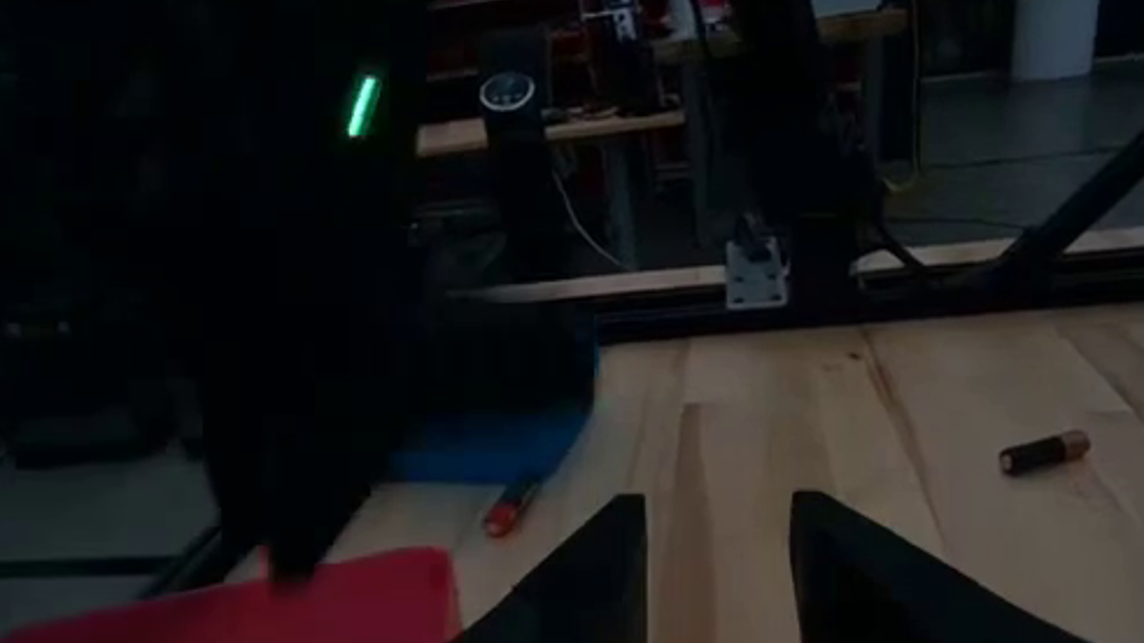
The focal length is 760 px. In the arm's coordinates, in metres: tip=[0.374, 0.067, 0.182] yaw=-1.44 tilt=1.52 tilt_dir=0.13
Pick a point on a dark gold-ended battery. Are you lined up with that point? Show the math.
Dark gold-ended battery: at (1026, 457)
Going straight down, the gripper lands: below the image
Error right in the image ≈ 0.176 m
Error up in the image ≈ 0.273 m
Image right, in the arm's axes = (cos(yaw), sin(yaw)) = (cos(-1.44), sin(-1.44)) = (0.130, -0.991)
Image up, in the arm's axes = (-sin(yaw), cos(yaw)) = (0.991, 0.130)
Move = error right * image right + error up * image up = 0.176 * (0.130, -0.991) + 0.273 * (0.991, 0.130) = (0.293, -0.139) m
Goal = tip + move = (0.374, 0.067) + (0.293, -0.139) = (0.667, -0.072) m
Length of the move = sqrt(0.293^2 + (-0.139)^2) = 0.324 m
Lined up (within 0.02 m)? 0.324 >= 0.02, so no
